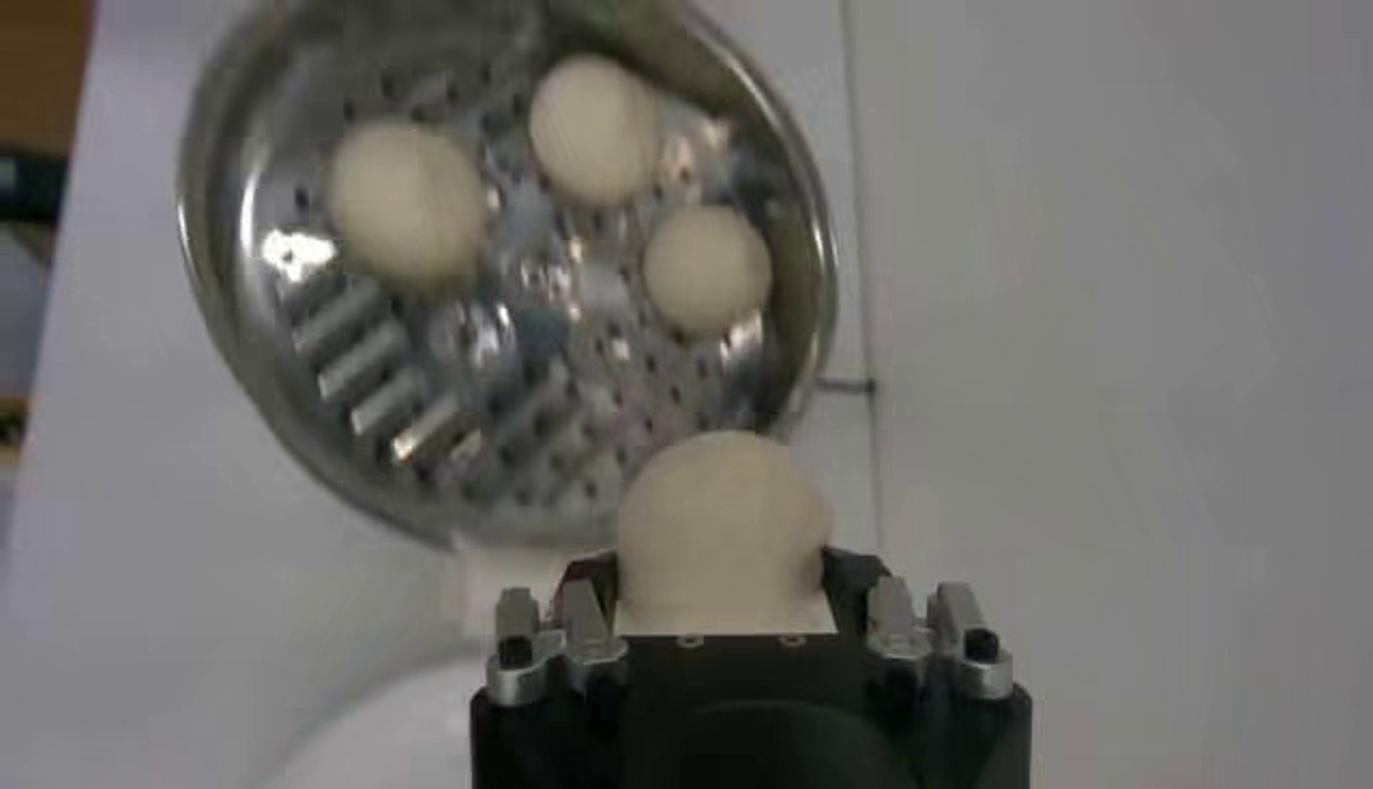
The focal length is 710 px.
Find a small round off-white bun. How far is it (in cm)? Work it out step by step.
Position in the image: (593, 110)
Edge pixels: (596, 56), (596, 204)
Apparent size = 204 - 56 = 148 px
Physical size: about 7.6 cm
Depth = focal length * physical size / apparent size = 710 * 7.6 / 148 = 36.5 cm
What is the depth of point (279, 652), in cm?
43.1
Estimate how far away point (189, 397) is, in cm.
43.9
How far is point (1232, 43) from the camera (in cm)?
38.8
